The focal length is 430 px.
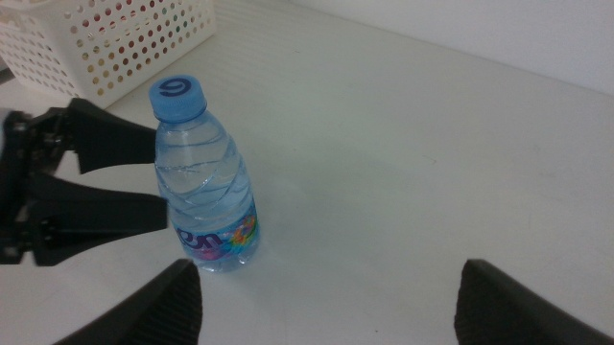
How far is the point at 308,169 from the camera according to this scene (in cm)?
44.7

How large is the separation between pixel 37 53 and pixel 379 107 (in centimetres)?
39.3

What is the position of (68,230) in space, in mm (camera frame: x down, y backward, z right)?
(32, -240, -131)

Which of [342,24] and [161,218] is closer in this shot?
[161,218]

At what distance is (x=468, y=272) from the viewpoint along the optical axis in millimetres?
110

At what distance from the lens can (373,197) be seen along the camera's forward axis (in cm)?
41.4

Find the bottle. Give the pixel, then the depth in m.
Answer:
[203,182], 0.290 m

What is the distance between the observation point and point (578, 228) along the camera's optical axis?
369 millimetres

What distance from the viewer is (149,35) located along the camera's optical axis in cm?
56.3

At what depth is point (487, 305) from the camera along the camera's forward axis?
0.328ft

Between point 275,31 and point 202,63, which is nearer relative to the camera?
point 202,63

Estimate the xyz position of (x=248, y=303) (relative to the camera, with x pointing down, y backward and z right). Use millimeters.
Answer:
(104, -345, -46)

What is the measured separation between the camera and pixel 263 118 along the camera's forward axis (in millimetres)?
514

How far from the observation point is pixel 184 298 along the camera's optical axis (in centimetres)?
10.4

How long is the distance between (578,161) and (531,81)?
5.55 inches

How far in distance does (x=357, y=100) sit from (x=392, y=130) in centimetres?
7.1

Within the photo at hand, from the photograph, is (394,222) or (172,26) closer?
(394,222)
